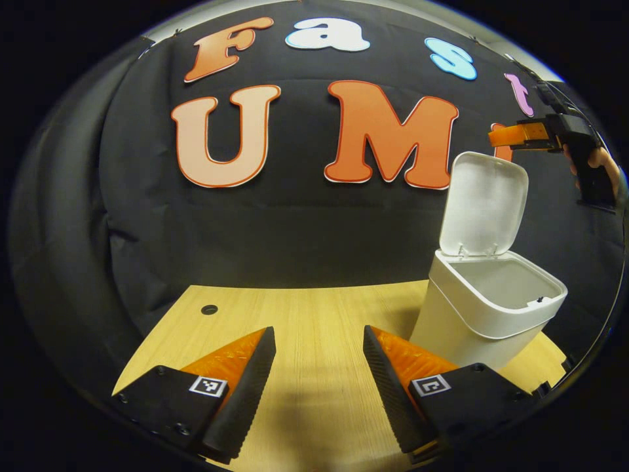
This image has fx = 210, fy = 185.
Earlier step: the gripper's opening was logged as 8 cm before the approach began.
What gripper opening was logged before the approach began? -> 8 cm
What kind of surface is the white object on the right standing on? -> A light wooden tabletop
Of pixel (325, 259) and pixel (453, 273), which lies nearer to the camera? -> pixel (453, 273)
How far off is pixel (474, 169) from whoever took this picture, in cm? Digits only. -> 25.2
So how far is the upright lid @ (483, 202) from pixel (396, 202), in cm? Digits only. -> 27.2
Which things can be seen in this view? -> A white bin with its lid open, a wooden table, a black cloth backdrop with colourful letters, black and orange gripper fingers, and another gripper device at the right.
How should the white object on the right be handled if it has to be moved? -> Hold it by its sturdy body rather than pulling on the hinged lid.
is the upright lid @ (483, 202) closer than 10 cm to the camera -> no
